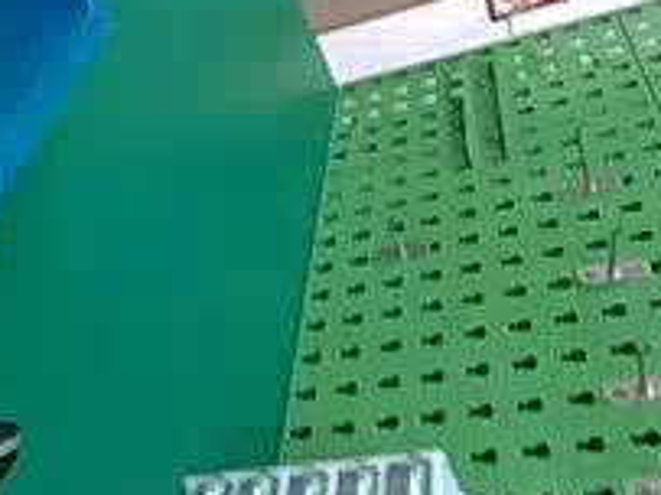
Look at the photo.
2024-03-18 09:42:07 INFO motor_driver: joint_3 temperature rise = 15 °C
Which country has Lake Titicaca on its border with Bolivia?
Peru
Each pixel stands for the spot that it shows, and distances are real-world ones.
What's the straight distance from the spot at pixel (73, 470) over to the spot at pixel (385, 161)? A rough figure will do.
0.71m
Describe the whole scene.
A green perforated panel with rows of dark keyhole-shaped slots fills the right side, with several small metal hooks fixed to it. To its left is a smooth, darker teal-green surface, with a bright blue area in the upper left corner. Part of a pale object with a row of grey markings shows at the bottom edge, and a white strip runs along the top.
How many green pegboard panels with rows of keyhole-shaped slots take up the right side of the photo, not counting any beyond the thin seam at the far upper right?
There is one.
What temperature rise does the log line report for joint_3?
The log reports a rise of 15 °C.
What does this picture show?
It shows a blurry, tilted view of a green pegboard with metal hooks beside a smooth teal-green surface.
